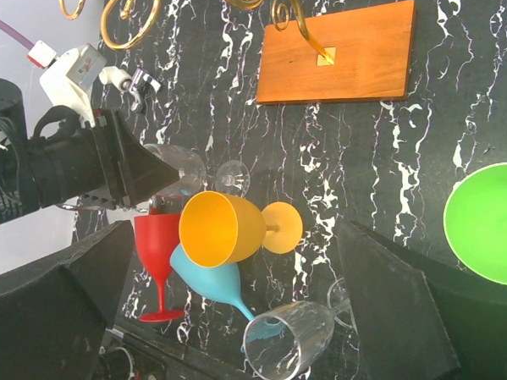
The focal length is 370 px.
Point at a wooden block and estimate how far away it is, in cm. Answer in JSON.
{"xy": [369, 32], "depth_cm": 46.7}
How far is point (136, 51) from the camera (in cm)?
77.4
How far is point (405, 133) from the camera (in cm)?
45.0
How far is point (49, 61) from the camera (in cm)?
34.9
